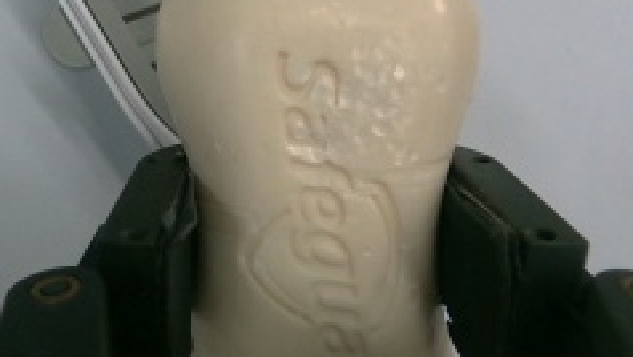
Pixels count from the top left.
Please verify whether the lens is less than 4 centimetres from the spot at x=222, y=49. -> No
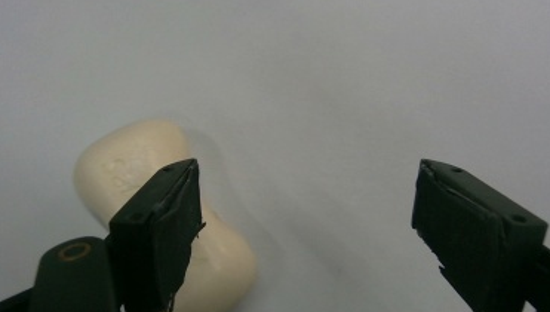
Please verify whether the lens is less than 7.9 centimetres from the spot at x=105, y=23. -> No
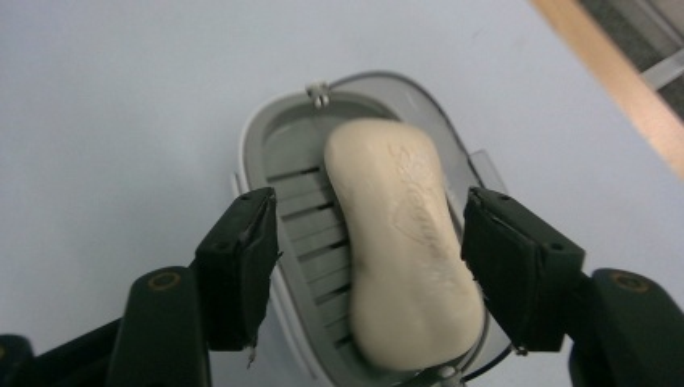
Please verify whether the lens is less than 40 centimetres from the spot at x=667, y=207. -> Yes
